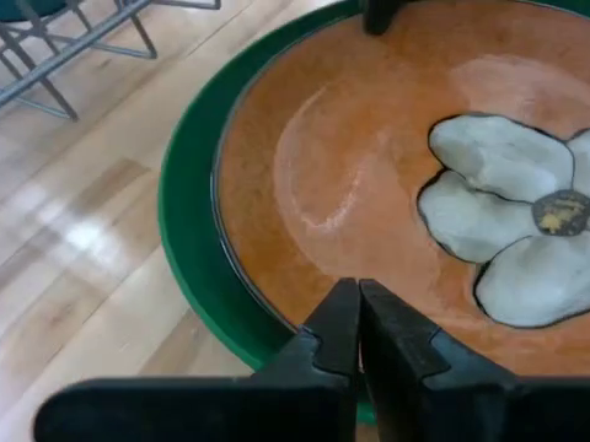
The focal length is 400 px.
If you measured straight from the surface at column 191, row 162 to the surface at column 429, row 241 with a ruler, what would you get? (in m) Reply in plain English.
Estimated: 0.113m.
between the surface at column 491, row 195 and the surface at column 451, row 55 which is further from camera
Reply in plain English.
The surface at column 451, row 55.
How far is the surface at column 127, row 150 from me, looking through this camera? (in m) Reply in plain English.
Its depth is about 0.288m.
Quick sanity check: the surface at column 429, row 241 more than 0.3m out from the camera?
no
Quick sanity check: the surface at column 568, row 69 more than 0.1m out from the camera?
yes
